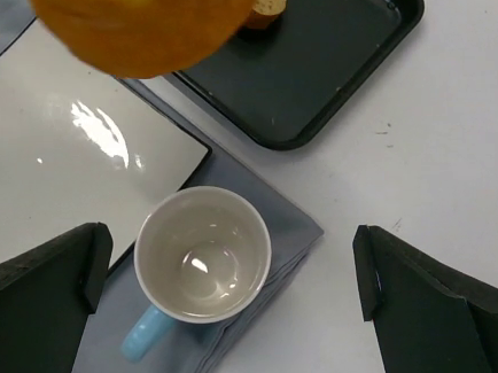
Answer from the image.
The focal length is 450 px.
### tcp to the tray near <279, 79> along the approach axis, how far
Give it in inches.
10.5 in

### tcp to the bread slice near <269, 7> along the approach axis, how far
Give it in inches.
12.4 in

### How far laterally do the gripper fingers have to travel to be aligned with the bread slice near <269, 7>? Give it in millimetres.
Right by 24 mm

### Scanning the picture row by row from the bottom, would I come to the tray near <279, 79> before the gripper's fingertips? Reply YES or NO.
NO

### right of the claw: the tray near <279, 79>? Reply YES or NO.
YES

